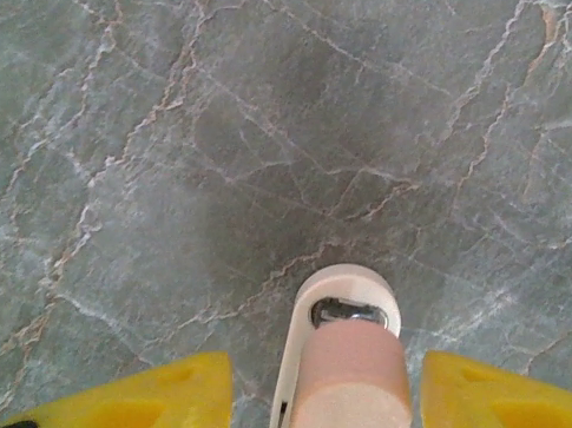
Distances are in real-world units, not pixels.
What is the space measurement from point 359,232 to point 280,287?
0.03m

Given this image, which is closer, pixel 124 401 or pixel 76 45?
pixel 124 401

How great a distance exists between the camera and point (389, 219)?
0.377 feet

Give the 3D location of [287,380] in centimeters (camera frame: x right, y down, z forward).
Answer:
(0.1, 4.3, 12.1)

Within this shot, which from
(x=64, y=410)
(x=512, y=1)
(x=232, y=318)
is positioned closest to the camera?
(x=64, y=410)

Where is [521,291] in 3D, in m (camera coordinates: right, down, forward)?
(0.063, 0.021, 0.117)

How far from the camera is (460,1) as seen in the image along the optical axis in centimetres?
9.9

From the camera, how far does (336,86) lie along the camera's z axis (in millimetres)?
106

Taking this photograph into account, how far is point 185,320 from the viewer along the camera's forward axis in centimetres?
12.8

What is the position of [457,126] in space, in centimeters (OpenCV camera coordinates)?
(4.1, -2.1, 10.7)

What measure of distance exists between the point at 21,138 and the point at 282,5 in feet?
0.23

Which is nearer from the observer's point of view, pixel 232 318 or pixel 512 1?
pixel 512 1

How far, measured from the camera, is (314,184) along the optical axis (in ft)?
0.37

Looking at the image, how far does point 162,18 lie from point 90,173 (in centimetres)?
4.2

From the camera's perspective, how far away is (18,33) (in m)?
0.11

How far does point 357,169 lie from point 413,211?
0.02 metres

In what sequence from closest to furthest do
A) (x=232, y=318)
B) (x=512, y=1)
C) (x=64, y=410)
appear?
(x=64, y=410) → (x=512, y=1) → (x=232, y=318)

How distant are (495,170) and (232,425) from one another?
4.01 inches

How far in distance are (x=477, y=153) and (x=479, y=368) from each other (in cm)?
5.2

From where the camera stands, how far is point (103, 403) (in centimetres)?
7.3

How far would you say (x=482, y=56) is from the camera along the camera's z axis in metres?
0.10

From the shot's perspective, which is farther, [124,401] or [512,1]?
[512,1]

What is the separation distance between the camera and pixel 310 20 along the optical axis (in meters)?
0.10
